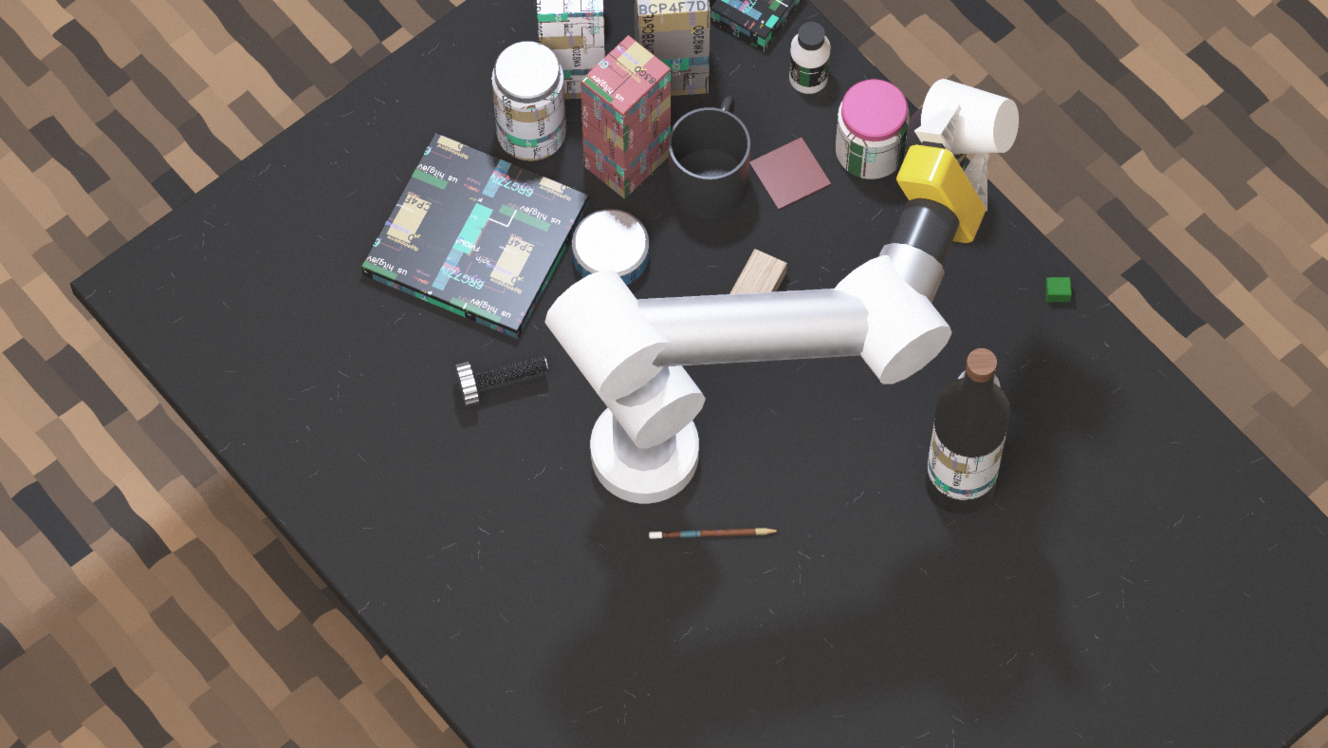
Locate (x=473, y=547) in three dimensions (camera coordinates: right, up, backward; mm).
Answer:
(-204, -185, -3939)

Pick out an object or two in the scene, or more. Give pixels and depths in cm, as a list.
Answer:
- jar (872, 129): 404.5 cm
- can (611, 245): 405.6 cm

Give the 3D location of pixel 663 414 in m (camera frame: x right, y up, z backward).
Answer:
(0.000, -0.041, -3.783)

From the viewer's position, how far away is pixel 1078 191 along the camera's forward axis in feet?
15.844

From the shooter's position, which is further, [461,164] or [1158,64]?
[1158,64]

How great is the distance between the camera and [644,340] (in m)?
3.617

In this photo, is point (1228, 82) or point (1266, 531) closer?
point (1266, 531)

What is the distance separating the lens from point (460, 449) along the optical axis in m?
3.989

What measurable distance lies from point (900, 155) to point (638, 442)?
0.524 metres

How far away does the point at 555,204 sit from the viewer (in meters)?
4.093

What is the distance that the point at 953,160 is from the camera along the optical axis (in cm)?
372.6

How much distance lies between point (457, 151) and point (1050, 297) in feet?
2.235

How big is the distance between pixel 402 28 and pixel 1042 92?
0.859 m

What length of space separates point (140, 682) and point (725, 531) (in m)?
0.951

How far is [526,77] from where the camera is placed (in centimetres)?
402.2

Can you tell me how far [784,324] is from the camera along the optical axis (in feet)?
12.017

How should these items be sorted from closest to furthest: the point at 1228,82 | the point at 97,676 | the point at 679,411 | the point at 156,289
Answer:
the point at 679,411 → the point at 156,289 → the point at 97,676 → the point at 1228,82

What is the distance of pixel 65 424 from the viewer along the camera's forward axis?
4.685 meters
